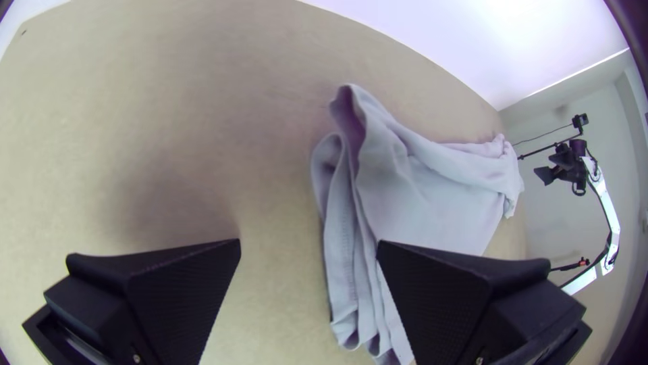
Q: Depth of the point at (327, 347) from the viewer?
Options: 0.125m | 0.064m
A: 0.125m
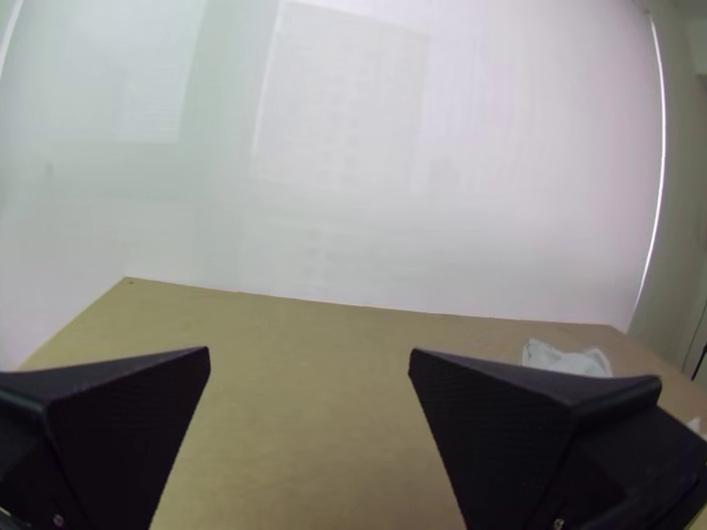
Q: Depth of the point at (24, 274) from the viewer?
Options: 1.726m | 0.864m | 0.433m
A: 0.433m
